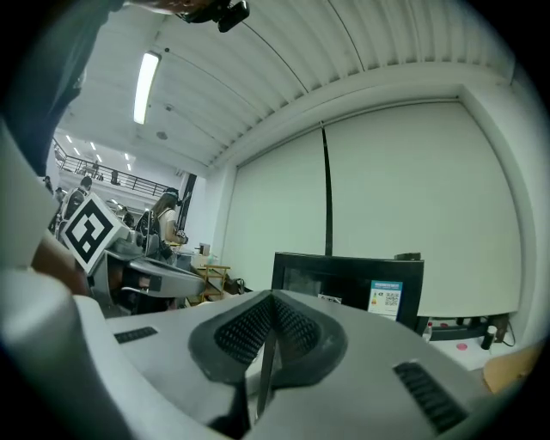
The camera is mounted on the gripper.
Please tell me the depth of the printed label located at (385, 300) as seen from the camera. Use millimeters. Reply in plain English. 191 millimeters from the camera.
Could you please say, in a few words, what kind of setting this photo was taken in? A large indoor workspace
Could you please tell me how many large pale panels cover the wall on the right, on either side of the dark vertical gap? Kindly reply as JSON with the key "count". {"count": 2}
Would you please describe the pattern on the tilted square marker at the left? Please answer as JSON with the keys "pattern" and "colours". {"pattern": "blocky square code", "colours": ["black", "white"]}
